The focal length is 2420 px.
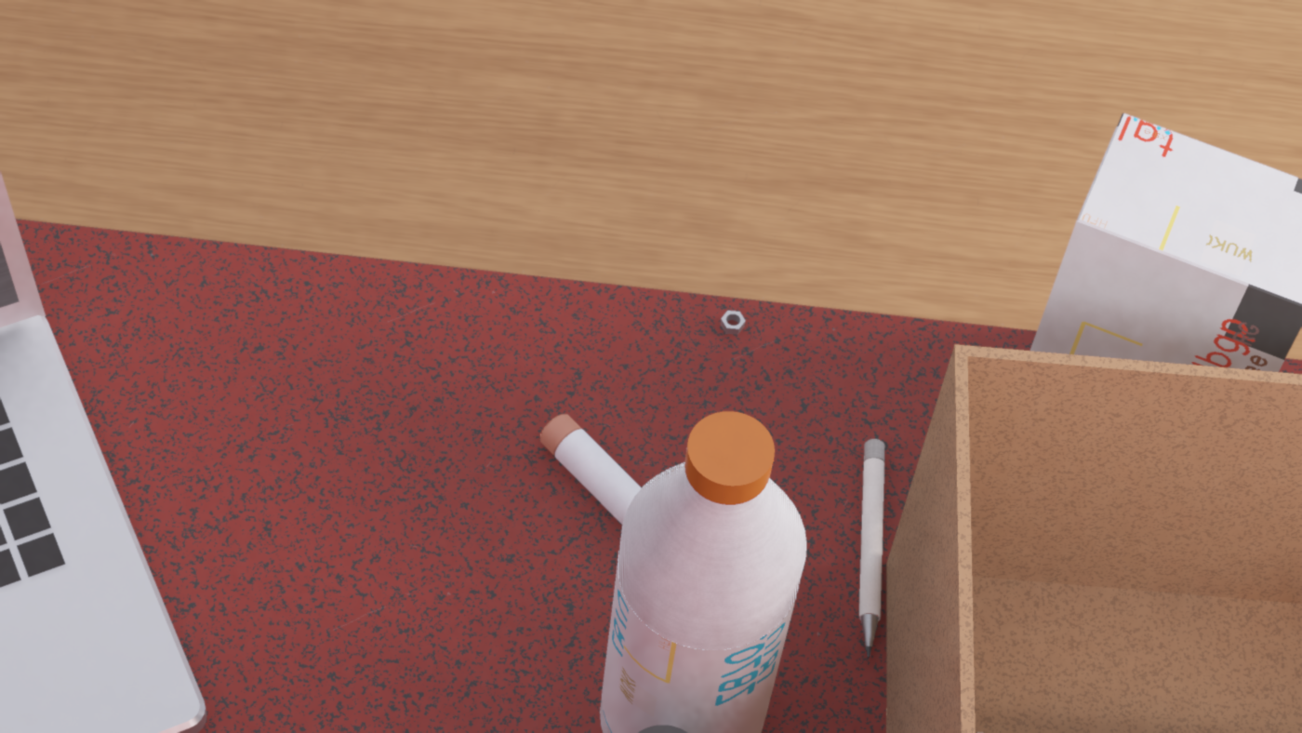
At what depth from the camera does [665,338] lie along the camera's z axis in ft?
3.650

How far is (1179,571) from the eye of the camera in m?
1.038

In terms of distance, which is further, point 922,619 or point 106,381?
point 106,381

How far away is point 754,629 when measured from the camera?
0.879 metres

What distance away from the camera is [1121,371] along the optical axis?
3.000ft

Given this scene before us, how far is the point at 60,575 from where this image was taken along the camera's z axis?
1.010 meters

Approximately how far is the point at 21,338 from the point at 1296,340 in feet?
4.726

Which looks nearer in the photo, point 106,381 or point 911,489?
point 911,489

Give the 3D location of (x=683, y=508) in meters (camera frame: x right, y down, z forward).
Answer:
(0.011, 0.050, 0.851)

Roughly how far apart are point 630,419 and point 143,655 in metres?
0.239

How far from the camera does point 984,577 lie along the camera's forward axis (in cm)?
105.1

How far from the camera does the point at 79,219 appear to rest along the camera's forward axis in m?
2.201

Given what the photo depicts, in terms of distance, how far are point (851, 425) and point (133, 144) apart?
4.308 feet

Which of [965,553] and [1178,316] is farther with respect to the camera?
[1178,316]

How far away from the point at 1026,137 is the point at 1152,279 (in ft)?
4.530

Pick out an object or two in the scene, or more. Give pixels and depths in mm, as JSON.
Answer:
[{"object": "nut", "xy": [735, 317], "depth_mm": 1119}, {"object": "pen", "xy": [871, 539], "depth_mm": 1051}]

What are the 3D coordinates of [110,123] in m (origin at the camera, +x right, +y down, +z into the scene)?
(-0.505, -0.227, 2.264)

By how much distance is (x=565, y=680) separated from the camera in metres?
1.013
